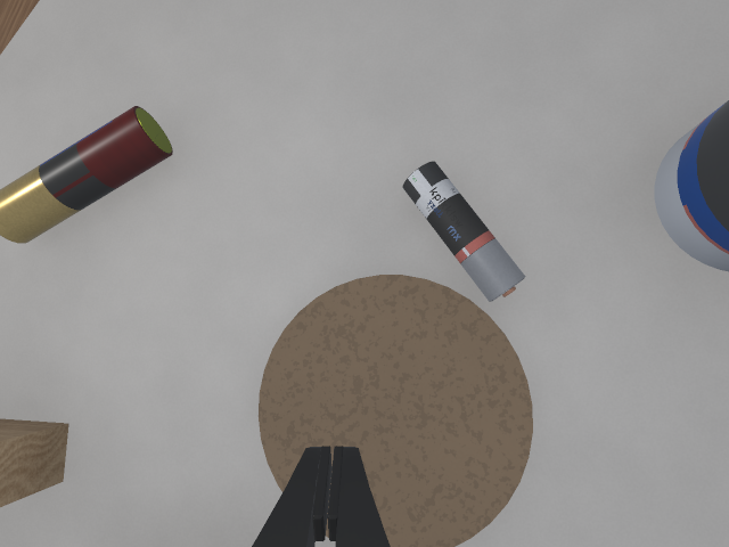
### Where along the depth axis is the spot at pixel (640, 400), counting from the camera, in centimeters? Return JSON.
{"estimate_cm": 14.5}

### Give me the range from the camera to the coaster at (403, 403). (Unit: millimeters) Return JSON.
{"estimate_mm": 153}

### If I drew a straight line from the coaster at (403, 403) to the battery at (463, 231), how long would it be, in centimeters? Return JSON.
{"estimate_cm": 6.1}

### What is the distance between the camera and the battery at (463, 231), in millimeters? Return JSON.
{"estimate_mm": 147}

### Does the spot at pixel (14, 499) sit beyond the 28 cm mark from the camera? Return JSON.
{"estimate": false}

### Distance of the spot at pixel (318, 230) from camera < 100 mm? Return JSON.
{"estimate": false}

